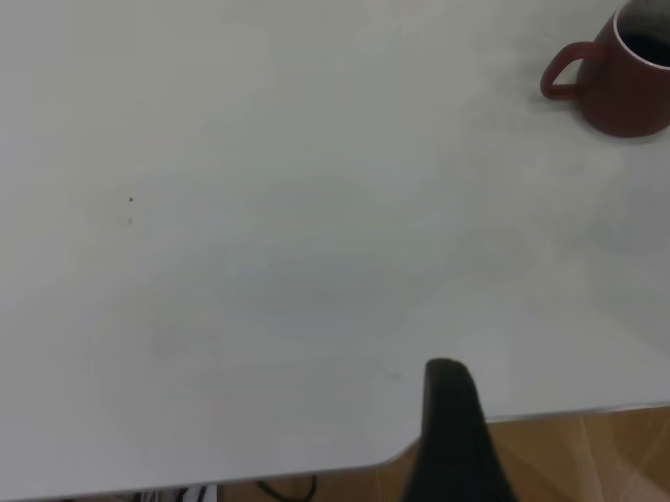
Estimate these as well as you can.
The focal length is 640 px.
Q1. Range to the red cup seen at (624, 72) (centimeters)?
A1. Roughly 48.8 centimetres.

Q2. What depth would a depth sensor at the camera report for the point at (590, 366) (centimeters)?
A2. About 46.2 centimetres.

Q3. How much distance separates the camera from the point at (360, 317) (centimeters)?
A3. 48.0 centimetres, roughly.

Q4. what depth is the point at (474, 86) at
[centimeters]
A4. The depth is 57.4 centimetres.

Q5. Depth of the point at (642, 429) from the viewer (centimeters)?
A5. I'd estimate 118.9 centimetres.

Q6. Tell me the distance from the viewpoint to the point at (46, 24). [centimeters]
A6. 61.1 centimetres or so.

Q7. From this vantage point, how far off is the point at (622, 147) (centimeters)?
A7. Approximately 54.3 centimetres.

